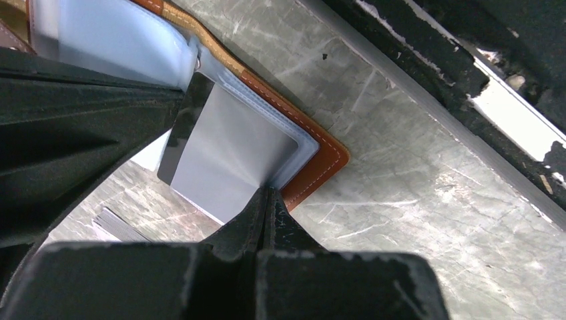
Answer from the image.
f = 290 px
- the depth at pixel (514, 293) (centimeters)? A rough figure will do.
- 12 cm.
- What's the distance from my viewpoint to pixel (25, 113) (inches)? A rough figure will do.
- 3 in.
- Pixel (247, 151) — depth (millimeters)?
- 140 mm.
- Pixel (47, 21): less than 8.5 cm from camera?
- No.
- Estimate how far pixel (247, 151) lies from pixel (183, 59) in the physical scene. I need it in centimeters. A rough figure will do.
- 5 cm.
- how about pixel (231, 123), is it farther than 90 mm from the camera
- Yes.
